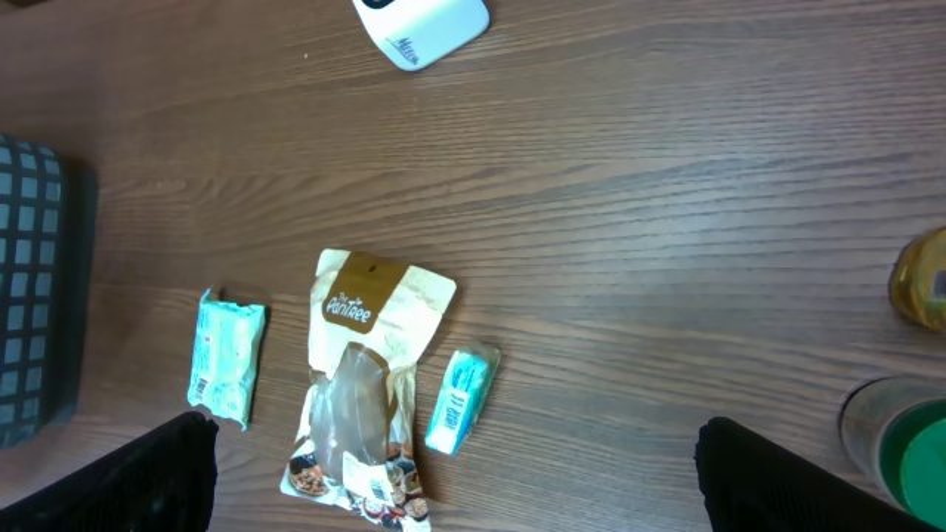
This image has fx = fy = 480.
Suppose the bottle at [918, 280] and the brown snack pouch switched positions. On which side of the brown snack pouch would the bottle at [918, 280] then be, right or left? left
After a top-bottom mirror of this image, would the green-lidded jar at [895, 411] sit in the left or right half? right
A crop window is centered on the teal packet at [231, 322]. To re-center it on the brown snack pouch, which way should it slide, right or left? right
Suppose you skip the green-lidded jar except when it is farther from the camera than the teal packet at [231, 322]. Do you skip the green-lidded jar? yes
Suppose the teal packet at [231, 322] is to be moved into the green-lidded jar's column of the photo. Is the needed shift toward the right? yes
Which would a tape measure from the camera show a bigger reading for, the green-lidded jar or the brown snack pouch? the brown snack pouch
